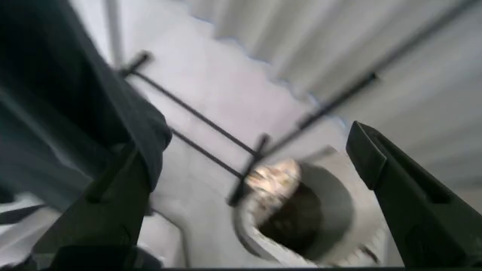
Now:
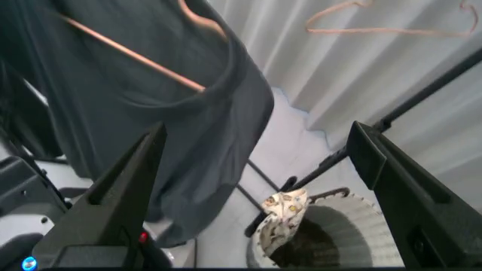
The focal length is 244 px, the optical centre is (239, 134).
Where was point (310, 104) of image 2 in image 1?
[271, 54]
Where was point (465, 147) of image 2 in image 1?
[423, 81]
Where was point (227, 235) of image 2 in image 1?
[210, 210]
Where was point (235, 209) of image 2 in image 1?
[213, 181]
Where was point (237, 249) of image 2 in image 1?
[223, 221]
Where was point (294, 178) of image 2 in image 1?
[267, 136]
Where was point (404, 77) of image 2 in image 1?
[368, 15]
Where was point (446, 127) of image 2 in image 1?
[407, 63]
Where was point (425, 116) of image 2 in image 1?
[388, 54]
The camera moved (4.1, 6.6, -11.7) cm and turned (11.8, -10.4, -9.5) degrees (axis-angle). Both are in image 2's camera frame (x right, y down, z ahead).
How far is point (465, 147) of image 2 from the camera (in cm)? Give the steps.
Same point in image 1: (423, 81)
Lens distortion: too large to triangulate
Depth by eye ≈ 104.6 cm
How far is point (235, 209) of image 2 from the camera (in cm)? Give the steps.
Same point in image 1: (213, 181)
Lens distortion: small
Corrected for the turn = (213, 181) rotated by (-11.8, 10.4, 9.5) degrees = (245, 234)
Shift in y = 234 - 209 = 25 px
Pixels from centre = 234 - 134 = 100 px
Depth = (focal length × move down - pixels from centre × move ahead) / shift = (244 × 6.6 - 100 × (-11.7)) / 25 = (1610.4 - (-1170)) / 25 = 2780.4 / 25 = 111.2 cm
